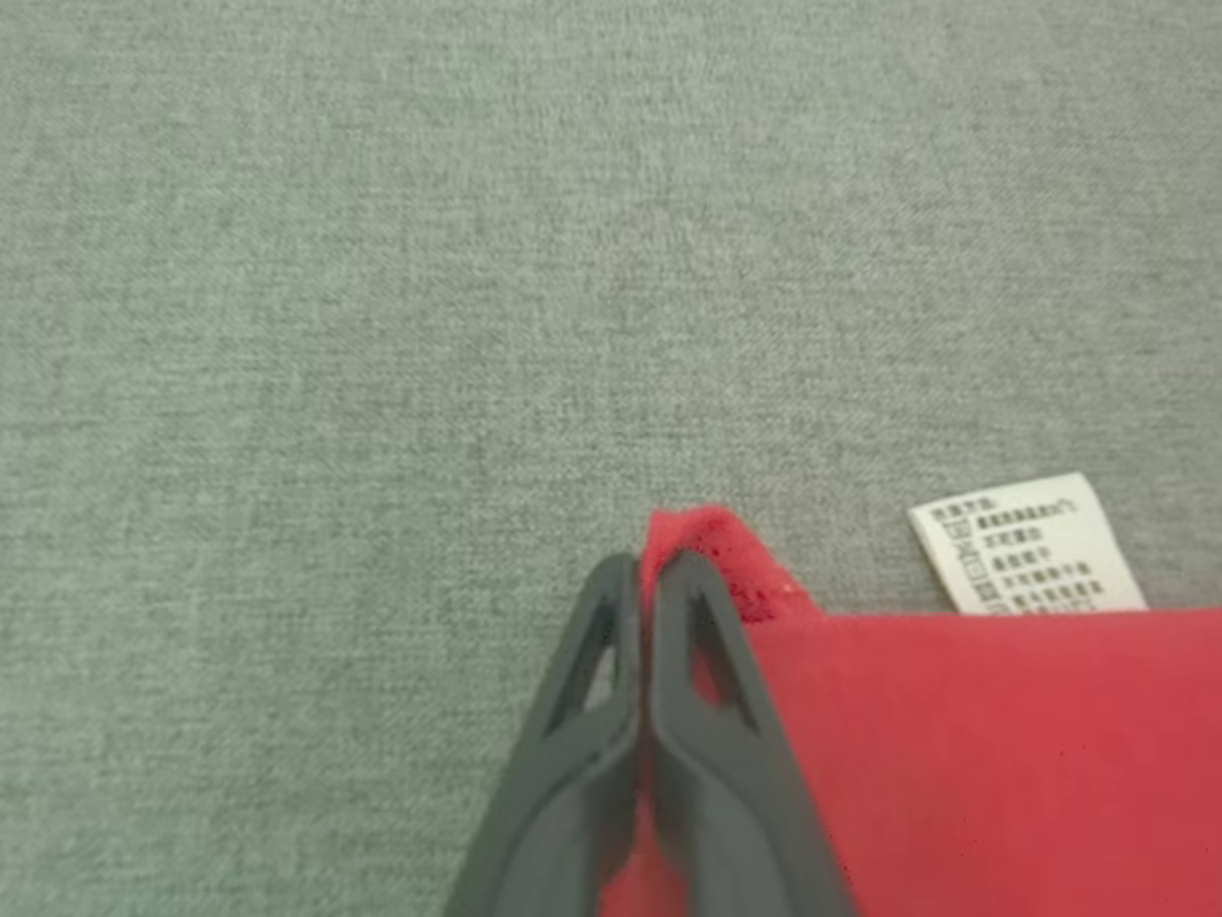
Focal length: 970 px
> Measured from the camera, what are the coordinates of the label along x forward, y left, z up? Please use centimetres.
[12.4, -5.0, 0.1]
